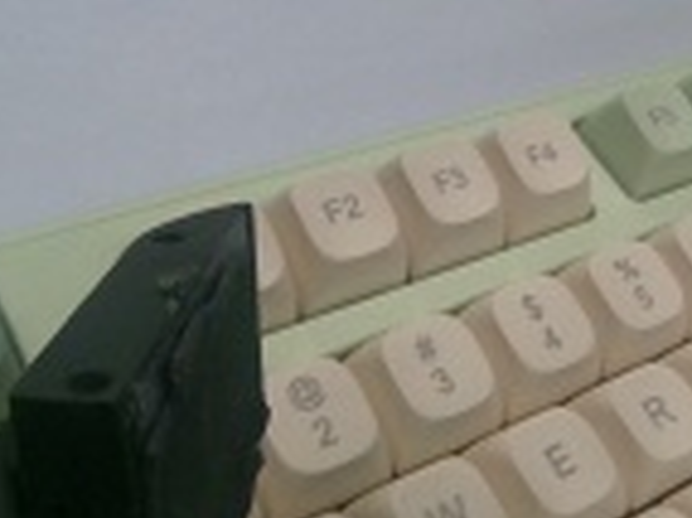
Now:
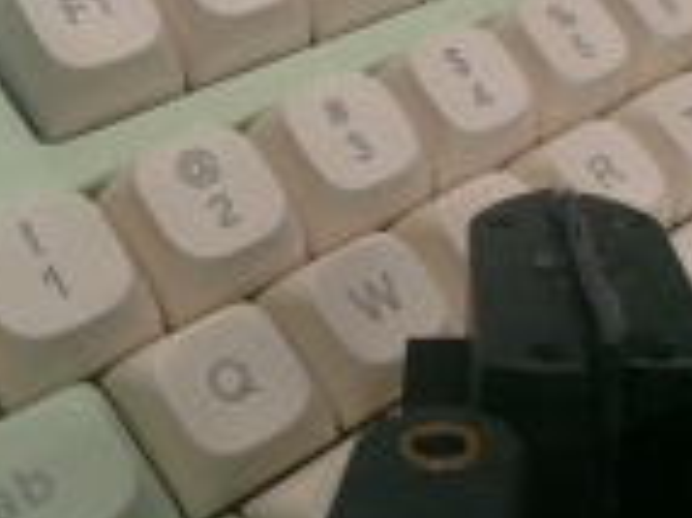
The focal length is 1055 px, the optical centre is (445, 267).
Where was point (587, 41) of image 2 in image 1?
[648, 292]
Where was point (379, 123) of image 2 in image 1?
[461, 360]
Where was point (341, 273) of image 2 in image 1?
[420, 492]
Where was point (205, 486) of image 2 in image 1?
out of view
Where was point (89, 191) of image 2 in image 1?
hidden
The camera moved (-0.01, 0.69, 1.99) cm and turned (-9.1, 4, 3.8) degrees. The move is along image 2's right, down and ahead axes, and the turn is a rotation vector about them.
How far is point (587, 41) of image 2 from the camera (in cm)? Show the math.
Same point in image 1: (648, 292)
Lens distortion: small
Without the rotation = (648, 292) rotated by (9.1, -4, -3.8) degrees = (570, 113)
Parallax in y = 113 - 41 = 72 px
Pixels from centre = 113 - 267 = -154 px
Depth = (focal length * move down - pixels from centre * move ahead) / parallax = (1055 * 0.69 - (-154) * 1.99) / 72 = (727.95 - (-306.46)) / 72 = 1034.41 / 72 = 14.4 cm
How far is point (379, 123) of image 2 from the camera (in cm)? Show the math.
Same point in image 1: (461, 360)
Lens distortion: small
Without the rotation = (461, 360) rotated by (9.1, -4, -3.8) degrees = (388, 193)
Parallax in y = 193 - 123 = 70 px
Pixels from centre = 193 - 267 = -74 px
Depth = (focal length * move down - pixels from centre * move ahead) / parallax = (1055 * 0.69 - (-74) * 1.99) / 70 = (727.95 - (-147.26)) / 70 = 875.21 / 70 = 12.5 cm
